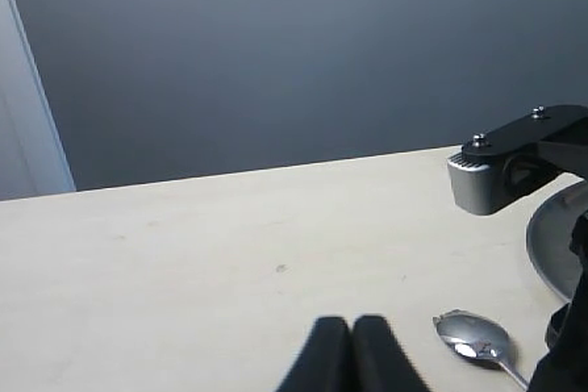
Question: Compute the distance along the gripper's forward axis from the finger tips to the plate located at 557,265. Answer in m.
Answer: 0.323 m

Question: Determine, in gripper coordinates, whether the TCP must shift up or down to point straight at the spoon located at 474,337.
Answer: down

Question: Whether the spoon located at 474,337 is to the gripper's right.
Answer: yep

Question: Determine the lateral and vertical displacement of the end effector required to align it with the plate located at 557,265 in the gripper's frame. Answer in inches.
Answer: 6.1 in right and 5.6 in down

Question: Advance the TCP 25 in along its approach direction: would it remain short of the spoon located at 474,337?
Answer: nope

